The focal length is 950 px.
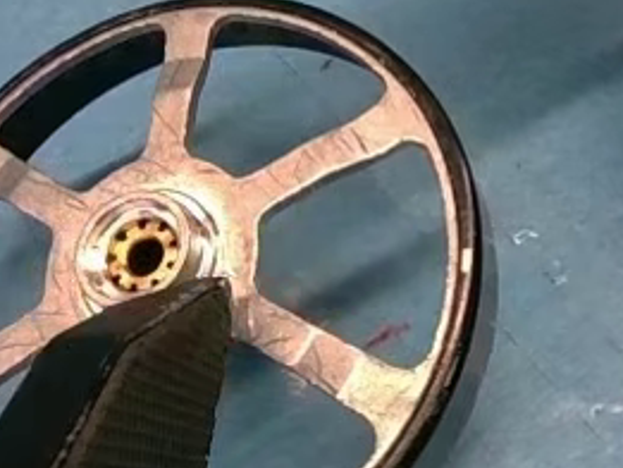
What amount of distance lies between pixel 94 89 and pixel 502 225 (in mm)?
67

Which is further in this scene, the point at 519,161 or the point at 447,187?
the point at 519,161

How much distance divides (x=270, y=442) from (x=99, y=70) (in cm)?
6.0

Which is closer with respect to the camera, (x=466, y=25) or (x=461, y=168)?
(x=461, y=168)

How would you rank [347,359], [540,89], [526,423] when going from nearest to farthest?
[347,359]
[526,423]
[540,89]

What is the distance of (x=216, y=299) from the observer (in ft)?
0.340

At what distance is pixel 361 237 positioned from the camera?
6.01 inches

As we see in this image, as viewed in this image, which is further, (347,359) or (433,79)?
(433,79)

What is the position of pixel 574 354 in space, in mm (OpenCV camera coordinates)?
(39, 18, 137)

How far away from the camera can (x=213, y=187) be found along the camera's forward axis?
0.393ft

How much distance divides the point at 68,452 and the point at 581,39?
132 mm

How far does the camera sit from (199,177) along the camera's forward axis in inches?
4.76

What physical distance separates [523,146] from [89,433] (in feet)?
0.344

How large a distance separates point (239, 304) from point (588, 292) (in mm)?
58

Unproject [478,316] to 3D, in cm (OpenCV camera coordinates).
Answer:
(1.9, 1.0, 10.9)

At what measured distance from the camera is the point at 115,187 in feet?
0.409

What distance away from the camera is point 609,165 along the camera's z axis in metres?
0.155

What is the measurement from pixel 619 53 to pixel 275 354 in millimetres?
98

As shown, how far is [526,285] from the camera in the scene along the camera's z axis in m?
0.144

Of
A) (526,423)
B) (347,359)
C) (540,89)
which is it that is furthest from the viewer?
(540,89)

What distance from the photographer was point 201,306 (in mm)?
98

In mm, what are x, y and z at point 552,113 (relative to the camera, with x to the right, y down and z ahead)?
(43, -21, 163)

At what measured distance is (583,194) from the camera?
0.153m
